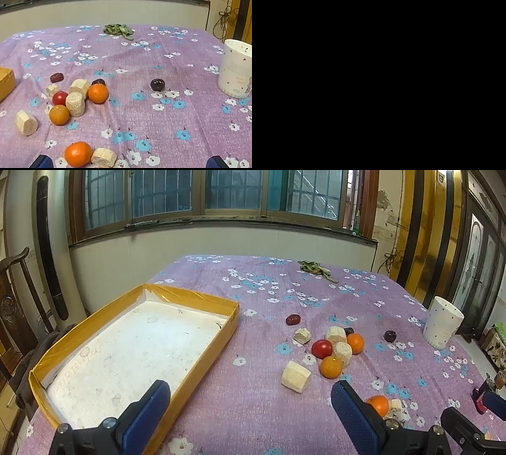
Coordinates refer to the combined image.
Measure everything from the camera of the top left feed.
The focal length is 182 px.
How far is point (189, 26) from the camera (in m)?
1.34
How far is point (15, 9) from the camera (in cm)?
110.5
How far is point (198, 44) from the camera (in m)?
0.57
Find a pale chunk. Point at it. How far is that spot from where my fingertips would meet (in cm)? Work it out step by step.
Where the fingertips would meet: at (130, 153), depth ≈ 12.9 cm
Pale chunk: at (104, 158), depth ≈ 20.2 cm
Ahead = object depth − fingertip depth = 20.2 − 12.9 = 7.3 cm
Right of the fingertips ≈ -2.9 cm
Down from the fingertips ≈ 2.6 cm
Distance = √(ahead² + right² + down²) = √(7.3² + (-2.9)² + 2.6²) = 8.3 cm
